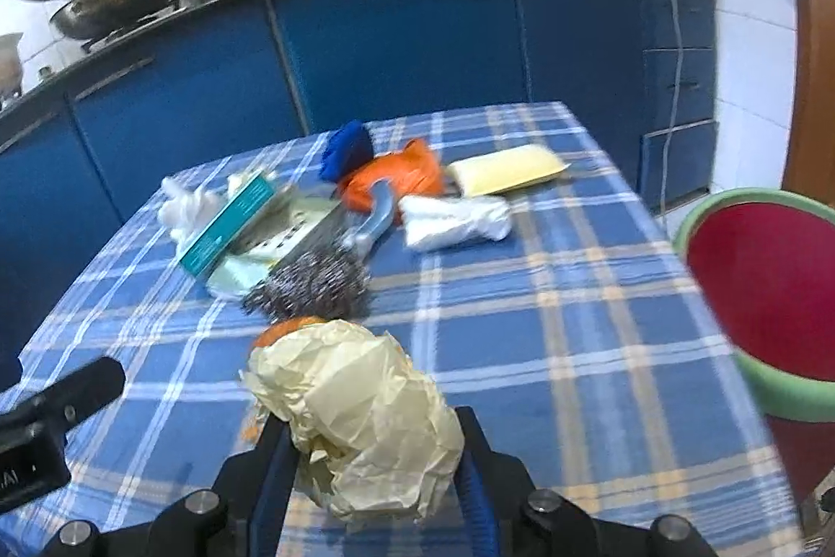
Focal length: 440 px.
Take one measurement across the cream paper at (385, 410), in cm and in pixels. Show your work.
Real size ~ 3.7 cm
Opposite edges: (303, 452), (435, 385)
Size in the image = sqrt((435 - 303)**2 + (452 - 385)**2) = 148 px
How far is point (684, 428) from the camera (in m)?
0.149
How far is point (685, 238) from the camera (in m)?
0.285
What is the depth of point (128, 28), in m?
0.714
